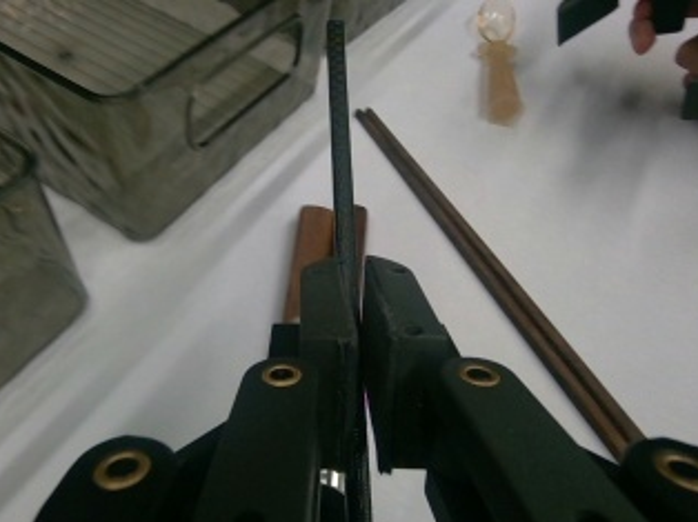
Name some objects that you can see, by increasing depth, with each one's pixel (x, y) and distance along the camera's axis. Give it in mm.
1. brown wooden handle: [314, 232]; 215 mm
2. translucent beige spoon: [499, 94]; 294 mm

